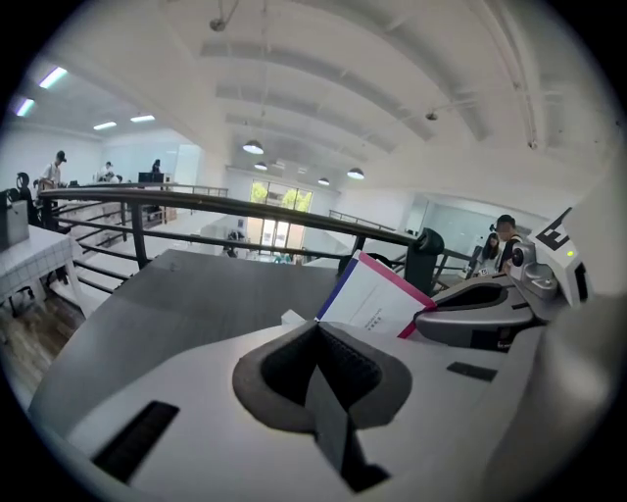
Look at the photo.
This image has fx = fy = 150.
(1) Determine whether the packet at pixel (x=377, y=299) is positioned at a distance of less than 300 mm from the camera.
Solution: yep
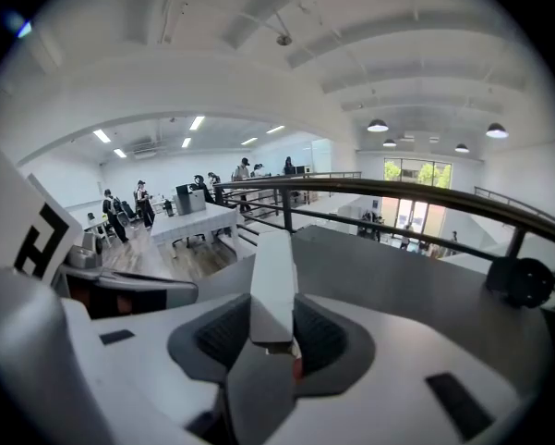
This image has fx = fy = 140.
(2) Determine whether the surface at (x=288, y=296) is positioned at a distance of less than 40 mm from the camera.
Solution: nope
